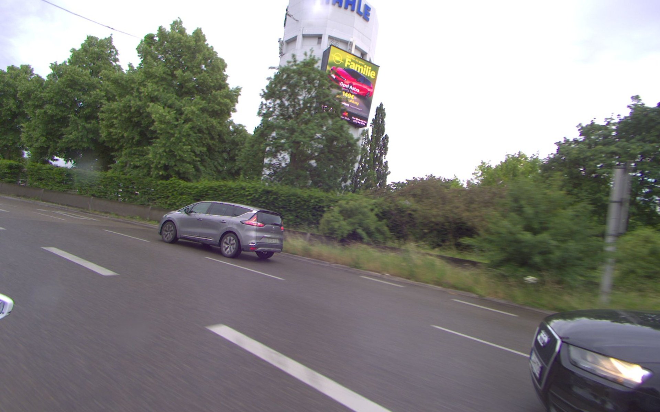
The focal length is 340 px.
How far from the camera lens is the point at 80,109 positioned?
2602 cm

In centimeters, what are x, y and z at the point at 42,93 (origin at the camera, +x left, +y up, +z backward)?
(2084, 847, -2446)

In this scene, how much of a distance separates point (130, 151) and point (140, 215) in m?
4.95

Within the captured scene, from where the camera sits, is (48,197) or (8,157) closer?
(48,197)

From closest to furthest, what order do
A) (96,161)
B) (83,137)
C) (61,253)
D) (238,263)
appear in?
1. (61,253)
2. (238,263)
3. (83,137)
4. (96,161)

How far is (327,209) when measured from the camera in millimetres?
17717

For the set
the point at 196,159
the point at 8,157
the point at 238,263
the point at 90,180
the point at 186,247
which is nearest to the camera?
the point at 238,263

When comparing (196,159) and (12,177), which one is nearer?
(196,159)

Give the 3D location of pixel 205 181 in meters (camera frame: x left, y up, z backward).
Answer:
(8.20, 2.11, -22.09)

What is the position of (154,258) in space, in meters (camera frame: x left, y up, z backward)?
(4.31, -1.02, -8.23)

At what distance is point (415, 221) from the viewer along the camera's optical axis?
633 inches

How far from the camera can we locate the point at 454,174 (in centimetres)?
4158

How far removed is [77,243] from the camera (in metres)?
8.78

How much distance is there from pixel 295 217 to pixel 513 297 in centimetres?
1116

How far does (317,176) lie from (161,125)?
9476mm

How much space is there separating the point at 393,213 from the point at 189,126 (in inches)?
520

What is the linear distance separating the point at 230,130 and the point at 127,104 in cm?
712

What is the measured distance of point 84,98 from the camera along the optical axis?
24929mm

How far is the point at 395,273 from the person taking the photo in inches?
449

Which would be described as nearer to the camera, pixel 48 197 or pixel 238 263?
pixel 238 263

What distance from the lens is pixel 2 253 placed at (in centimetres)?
666

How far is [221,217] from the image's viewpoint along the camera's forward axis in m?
10.7

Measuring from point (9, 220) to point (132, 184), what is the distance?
382 inches
